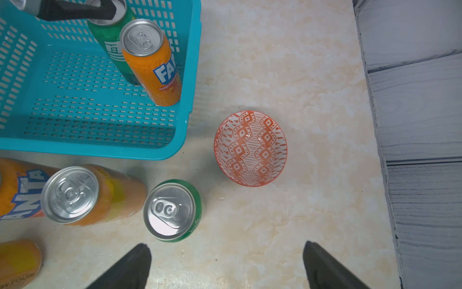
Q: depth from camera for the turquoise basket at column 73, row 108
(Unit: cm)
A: about 29.7 cm
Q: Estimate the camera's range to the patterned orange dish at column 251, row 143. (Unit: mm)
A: about 296 mm
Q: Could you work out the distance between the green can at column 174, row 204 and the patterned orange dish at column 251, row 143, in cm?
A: about 17.3 cm
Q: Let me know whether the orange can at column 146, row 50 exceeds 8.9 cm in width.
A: no
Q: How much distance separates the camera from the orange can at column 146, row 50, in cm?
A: about 20.4 cm
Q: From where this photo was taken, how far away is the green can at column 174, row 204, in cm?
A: about 17.2 cm
